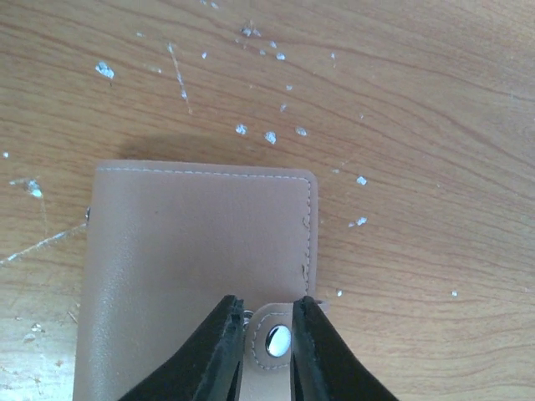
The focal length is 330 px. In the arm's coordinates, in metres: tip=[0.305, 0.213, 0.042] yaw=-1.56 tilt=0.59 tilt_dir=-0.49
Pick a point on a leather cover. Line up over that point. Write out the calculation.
Leather cover: pixel (185, 234)
Going straight down, the gripper lands at: (265, 303)
Error right in the image ≈ -0.024 m
Error up in the image ≈ 0.022 m
Image right, in the arm's axes = (cos(yaw), sin(yaw)) = (cos(-1.56), sin(-1.56)) = (0.011, -1.000)
Image up, in the arm's axes = (-sin(yaw), cos(yaw)) = (1.000, 0.011)
Move = error right × image right + error up × image up = -0.024 × (0.011, -1.000) + 0.022 × (1.000, 0.011) = (0.022, 0.024) m
Target = tip + move = (0.305, 0.213) + (0.022, 0.024) = (0.327, 0.237) m
Length of the move = √(0.022² + 0.024²) = 0.033 m
Lined up already (within 0.02 m)? 0.033 ≥ 0.02, so no
